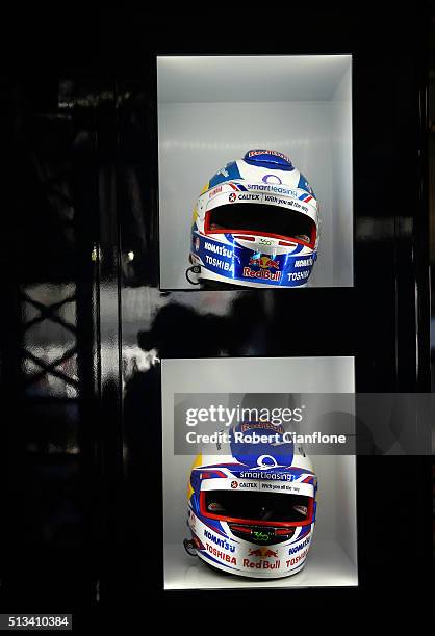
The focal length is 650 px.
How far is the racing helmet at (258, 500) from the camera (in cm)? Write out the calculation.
Edges: (249, 420), (249, 578)
True size ≈ 34.3 cm
Size in the image = 578 − 420 = 158 px
Depth = focal length × true size / size in the image = 650 × 34.3 / 158 = 141.1 cm
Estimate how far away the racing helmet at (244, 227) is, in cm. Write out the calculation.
Edges: (254, 149), (253, 287)
True size ≈ 30.2 cm
Size in the image = √((254 − 253)² + (287 − 149)²) = 138 px
Depth = focal length × true size / size in the image = 650 × 30.2 / 138 = 142.2 cm
